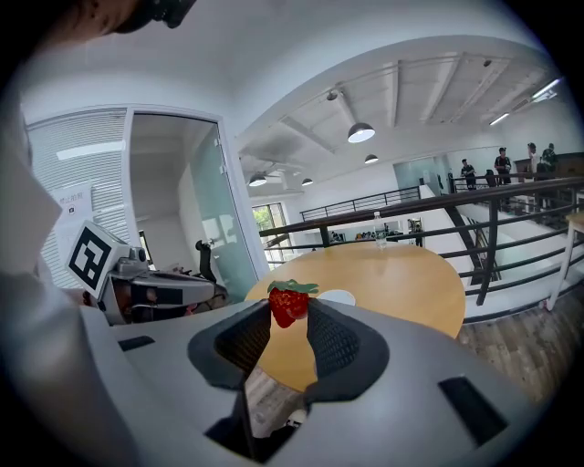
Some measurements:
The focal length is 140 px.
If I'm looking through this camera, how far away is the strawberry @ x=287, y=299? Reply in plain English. 10.3cm from the camera.
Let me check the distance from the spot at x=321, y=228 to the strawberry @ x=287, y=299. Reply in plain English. roughly 109.0cm
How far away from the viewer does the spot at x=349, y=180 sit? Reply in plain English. It's 585.9cm away.
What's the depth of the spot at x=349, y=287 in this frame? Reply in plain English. 51.6cm or so.
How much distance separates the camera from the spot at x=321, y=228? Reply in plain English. Roughly 115.8cm from the viewpoint.
